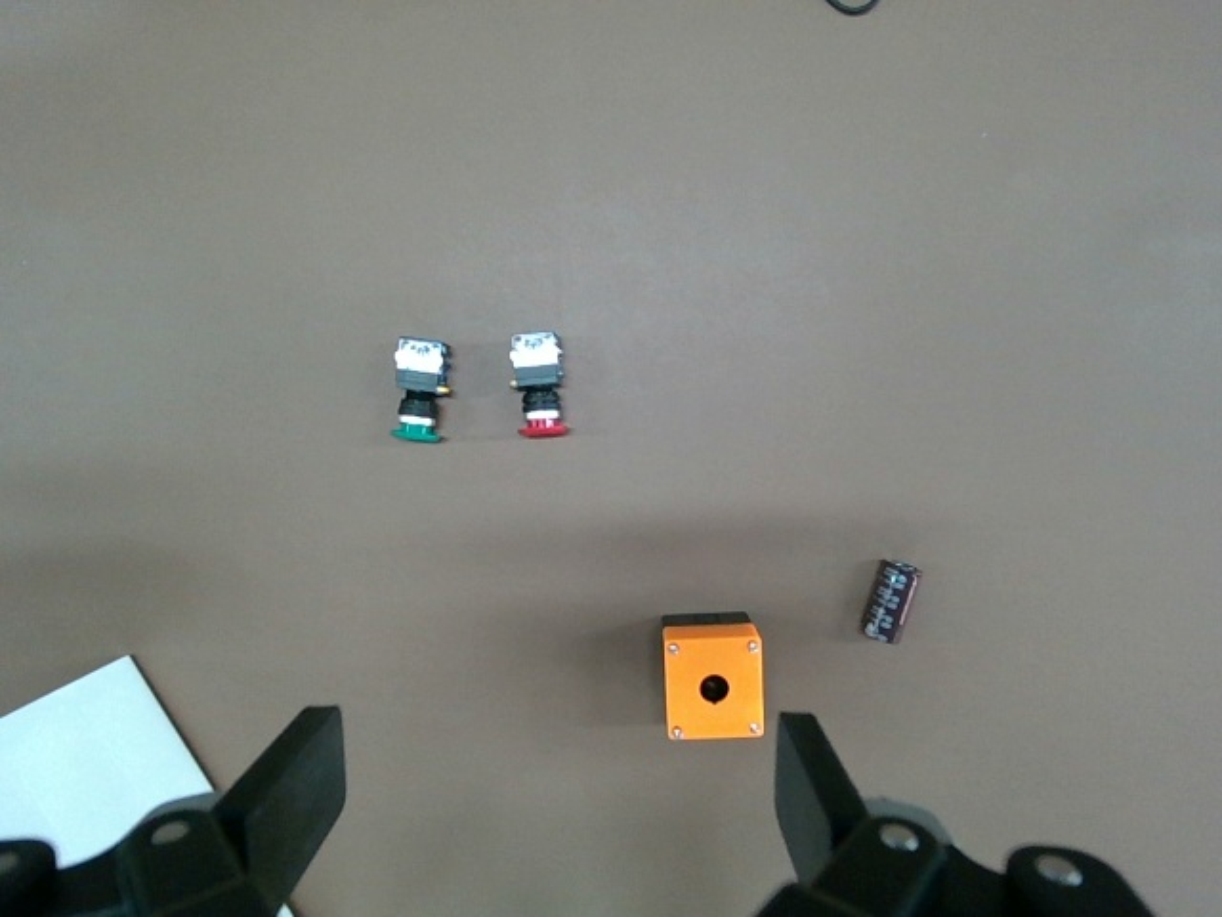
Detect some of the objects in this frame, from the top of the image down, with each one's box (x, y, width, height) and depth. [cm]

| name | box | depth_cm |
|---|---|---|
| black cylindrical capacitor | [861, 560, 61, 84] | 58.4 |
| orange control box | [661, 613, 105, 128] | 54.9 |

